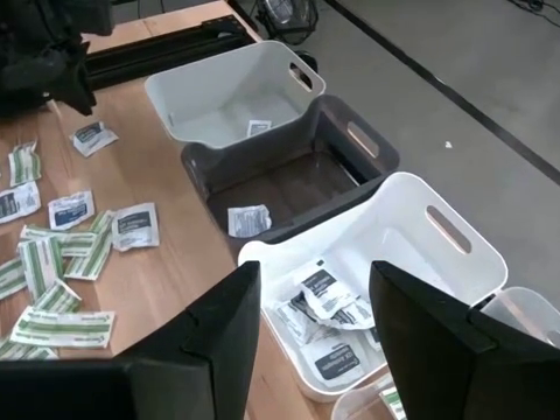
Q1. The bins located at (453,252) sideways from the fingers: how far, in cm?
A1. 15 centimeters right

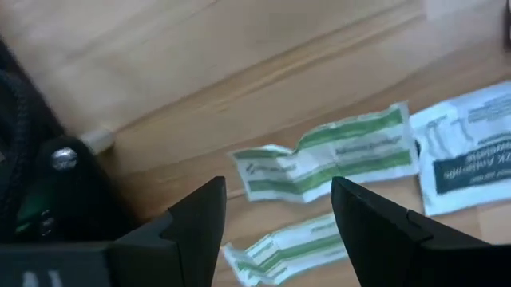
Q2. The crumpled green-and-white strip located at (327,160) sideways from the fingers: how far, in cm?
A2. 2 centimeters right

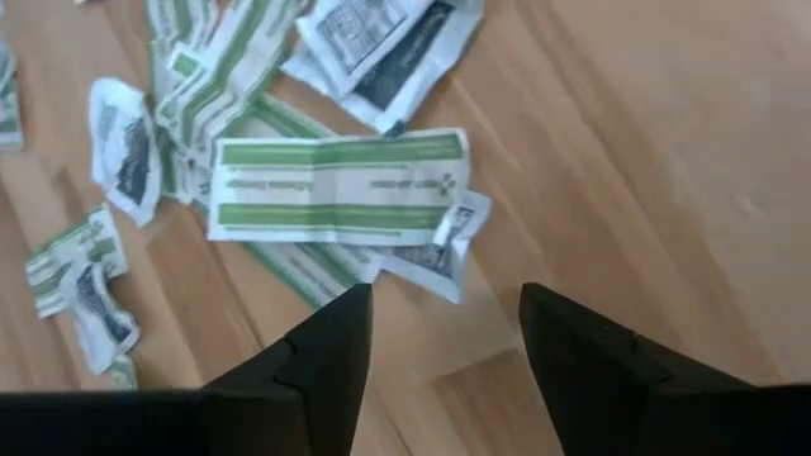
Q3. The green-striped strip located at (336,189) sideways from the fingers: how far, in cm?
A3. 4 centimeters left

